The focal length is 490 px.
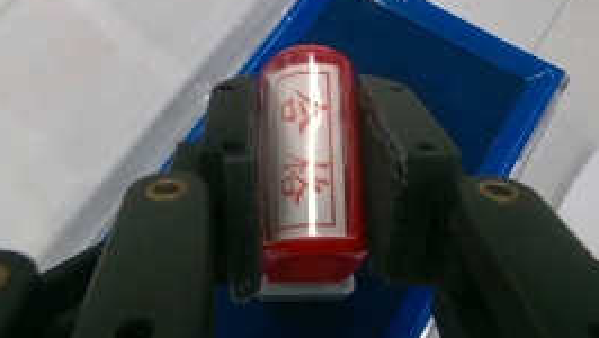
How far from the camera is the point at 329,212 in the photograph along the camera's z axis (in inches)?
3.88

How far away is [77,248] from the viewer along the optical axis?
143 millimetres

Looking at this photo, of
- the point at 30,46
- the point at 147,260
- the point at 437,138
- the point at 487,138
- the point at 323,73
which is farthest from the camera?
the point at 30,46

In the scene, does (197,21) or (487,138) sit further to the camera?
(197,21)

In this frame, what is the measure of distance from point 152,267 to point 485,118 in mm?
117

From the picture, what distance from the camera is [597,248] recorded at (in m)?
0.15

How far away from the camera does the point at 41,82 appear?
0.16 metres

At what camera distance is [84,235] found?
5.68 inches

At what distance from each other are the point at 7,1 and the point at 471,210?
180 mm

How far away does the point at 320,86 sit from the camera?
10.7cm

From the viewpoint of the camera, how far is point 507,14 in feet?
0.59

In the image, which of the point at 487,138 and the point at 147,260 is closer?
the point at 147,260

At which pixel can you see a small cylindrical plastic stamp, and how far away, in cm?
[307, 165], 10.1 cm

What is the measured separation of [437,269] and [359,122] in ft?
0.12

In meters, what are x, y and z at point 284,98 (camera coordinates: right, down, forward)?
(-0.003, -0.016, 0.107)

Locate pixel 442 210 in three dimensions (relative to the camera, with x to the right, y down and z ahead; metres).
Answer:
(0.024, 0.007, 0.085)

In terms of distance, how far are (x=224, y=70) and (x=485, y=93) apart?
8.5cm

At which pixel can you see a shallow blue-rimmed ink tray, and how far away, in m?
(514, 86), 0.152 m

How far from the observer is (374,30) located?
0.16 m
